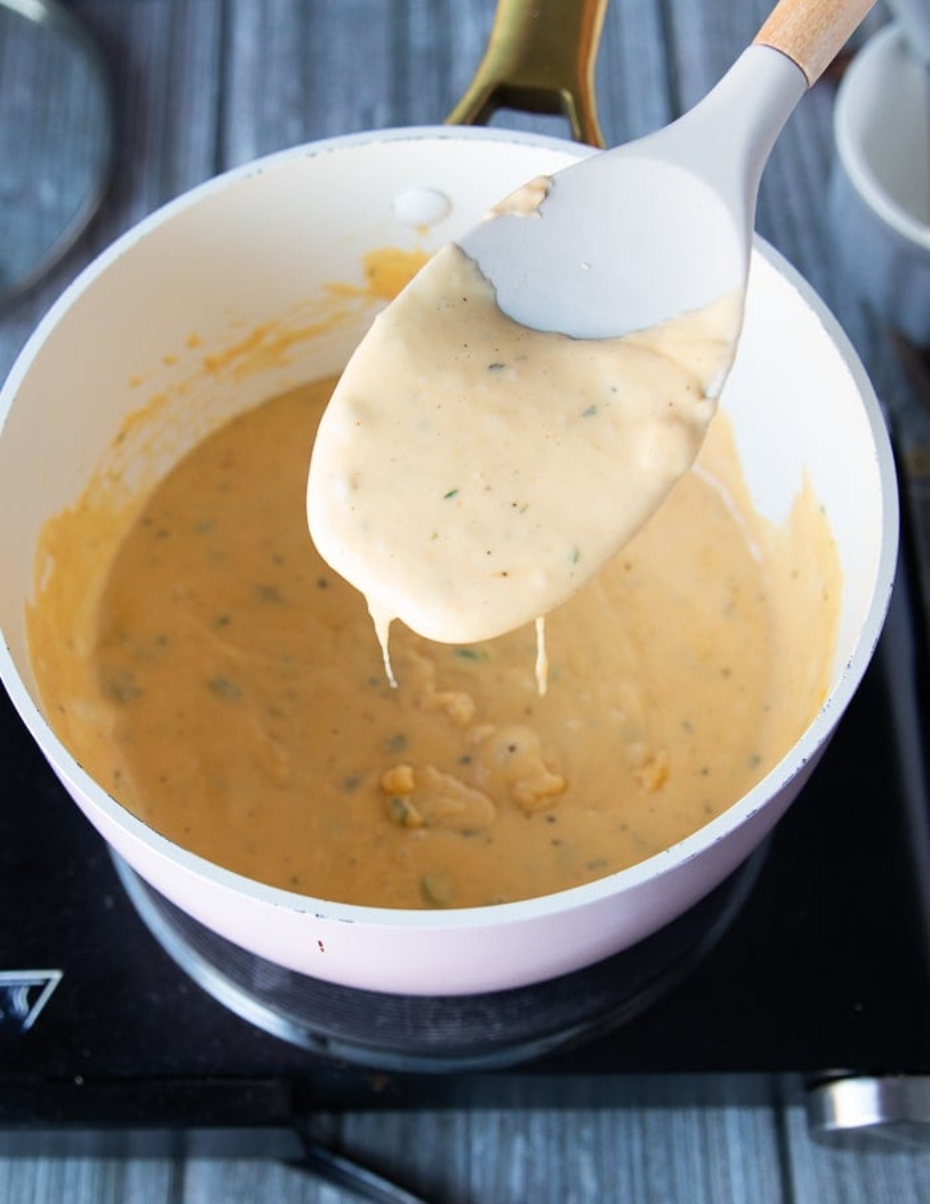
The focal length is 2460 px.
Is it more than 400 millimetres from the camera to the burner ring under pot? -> Yes.
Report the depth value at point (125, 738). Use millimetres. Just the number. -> 690
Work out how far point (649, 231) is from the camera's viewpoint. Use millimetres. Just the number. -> 619
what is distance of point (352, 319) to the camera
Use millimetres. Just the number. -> 753
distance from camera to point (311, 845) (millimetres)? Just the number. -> 663
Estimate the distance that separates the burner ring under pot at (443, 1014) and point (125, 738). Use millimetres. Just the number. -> 120
